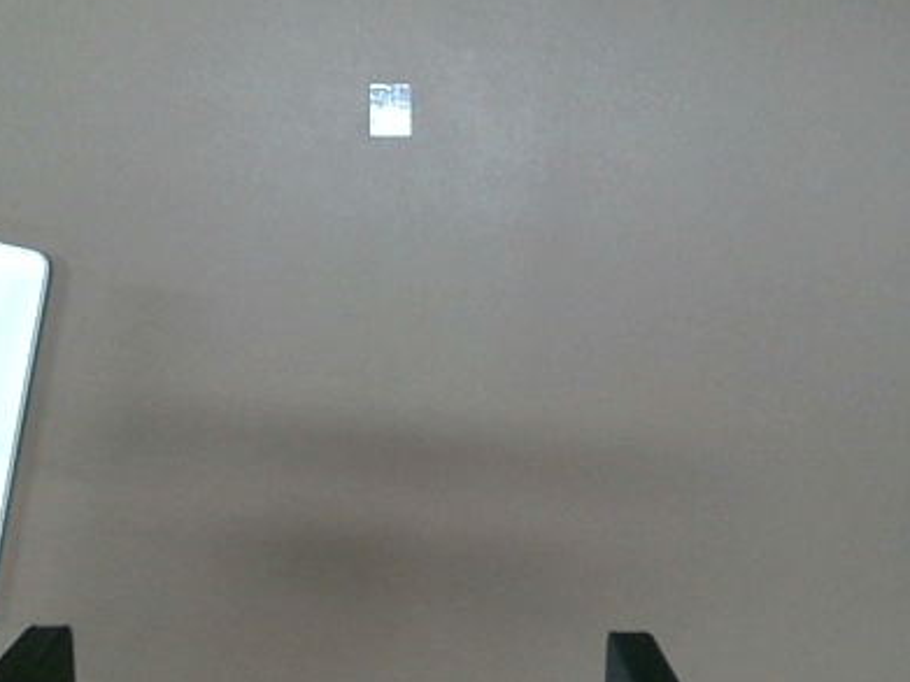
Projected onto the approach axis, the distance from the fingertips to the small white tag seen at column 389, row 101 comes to 39cm.
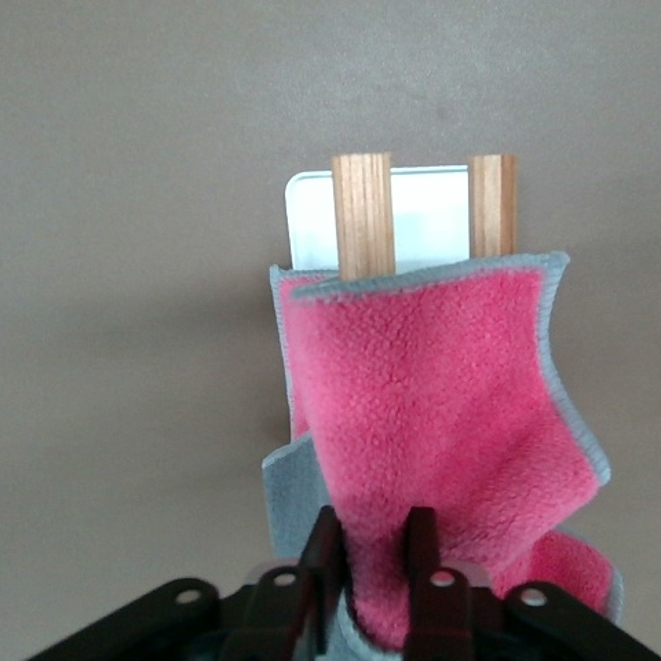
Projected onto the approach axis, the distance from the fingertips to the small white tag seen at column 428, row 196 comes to 10cm.
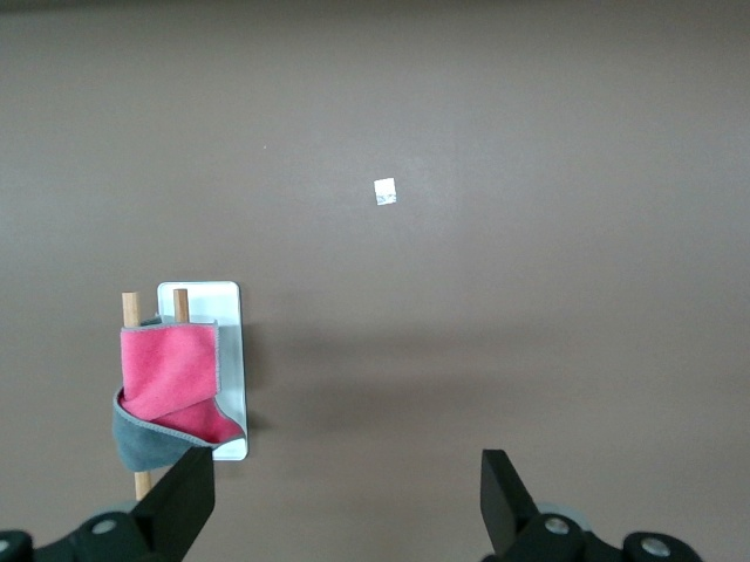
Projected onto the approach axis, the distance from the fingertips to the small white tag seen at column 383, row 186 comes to 42cm.
